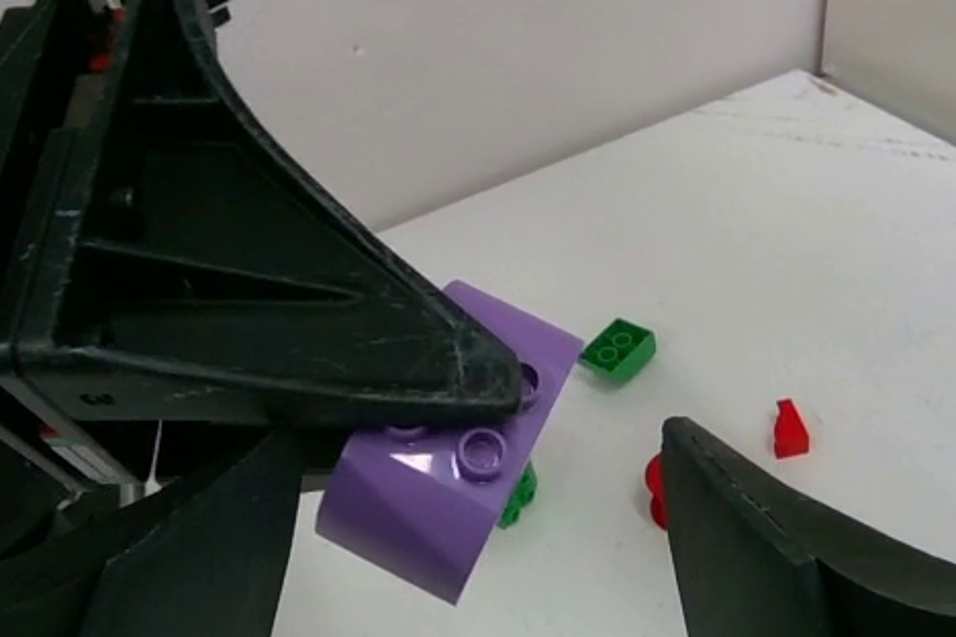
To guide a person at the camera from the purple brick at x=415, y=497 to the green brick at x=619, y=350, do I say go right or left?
Right
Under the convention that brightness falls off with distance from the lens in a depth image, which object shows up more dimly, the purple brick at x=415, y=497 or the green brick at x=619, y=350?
The green brick
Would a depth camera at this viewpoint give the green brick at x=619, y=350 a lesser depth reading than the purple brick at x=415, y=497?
No
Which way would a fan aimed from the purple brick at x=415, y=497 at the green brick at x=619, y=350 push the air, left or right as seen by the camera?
Right
